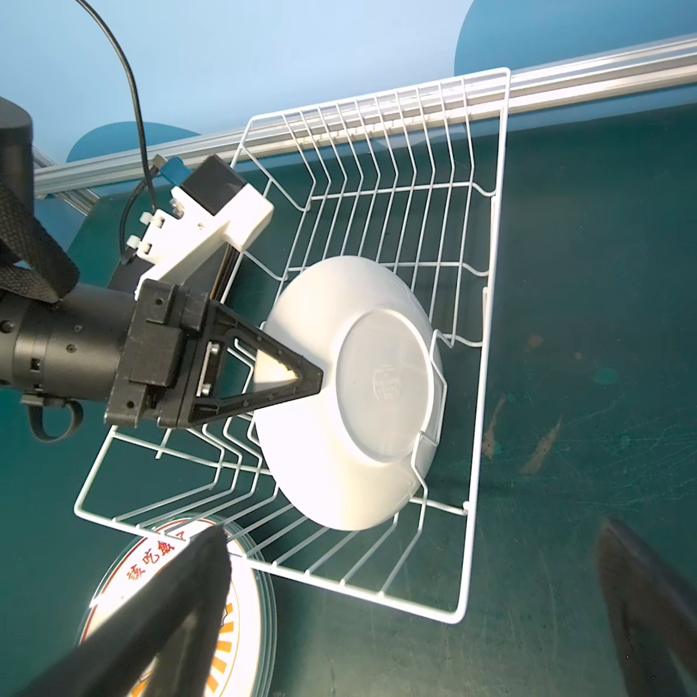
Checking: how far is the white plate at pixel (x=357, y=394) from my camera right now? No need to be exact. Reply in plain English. Maybe 281 millimeters.
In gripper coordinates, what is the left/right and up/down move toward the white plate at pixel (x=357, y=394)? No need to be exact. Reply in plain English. It's 34 millimeters to the left and 78 millimeters down in the gripper's frame.
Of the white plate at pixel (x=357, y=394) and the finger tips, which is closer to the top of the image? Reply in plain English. The white plate at pixel (x=357, y=394) is closer to the top edge than the finger tips.
